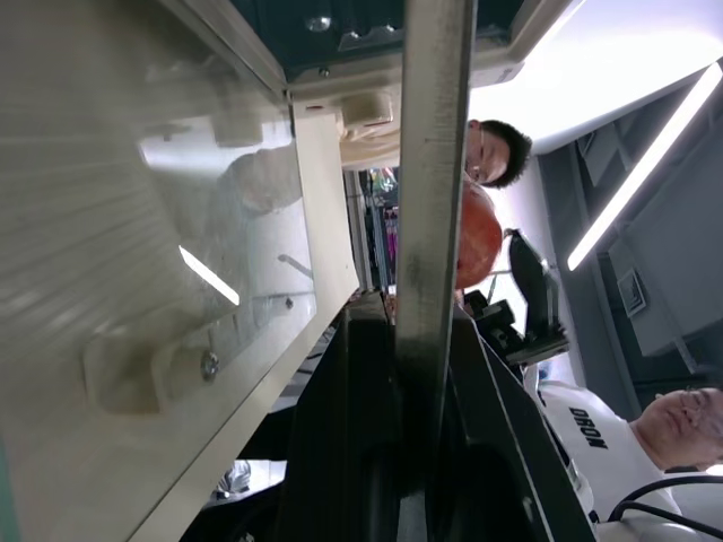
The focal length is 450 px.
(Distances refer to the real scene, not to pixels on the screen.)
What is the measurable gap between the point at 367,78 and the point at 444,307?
274 millimetres

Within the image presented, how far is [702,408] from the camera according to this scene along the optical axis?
0.942 m

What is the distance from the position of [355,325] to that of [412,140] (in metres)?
0.031

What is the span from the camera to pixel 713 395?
3.118ft

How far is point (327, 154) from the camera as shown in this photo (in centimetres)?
50.2

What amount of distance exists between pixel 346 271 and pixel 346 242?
0.173 ft

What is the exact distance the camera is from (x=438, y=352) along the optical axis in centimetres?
6.2

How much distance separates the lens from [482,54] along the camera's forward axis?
0.259m

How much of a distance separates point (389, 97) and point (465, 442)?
30.5 centimetres

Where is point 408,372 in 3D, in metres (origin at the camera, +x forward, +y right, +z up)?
(0.063, 0.007, -0.014)

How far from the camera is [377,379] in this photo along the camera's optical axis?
6.3cm

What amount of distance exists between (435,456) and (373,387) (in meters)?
0.013

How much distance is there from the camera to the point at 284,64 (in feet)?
0.942

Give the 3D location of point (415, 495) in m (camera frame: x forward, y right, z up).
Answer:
(0.065, 0.008, -0.032)

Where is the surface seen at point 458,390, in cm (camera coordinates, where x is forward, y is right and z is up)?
(6.2, 1.4, -1.6)

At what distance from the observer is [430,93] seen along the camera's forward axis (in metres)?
0.055

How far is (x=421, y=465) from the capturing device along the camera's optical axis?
6.4 cm
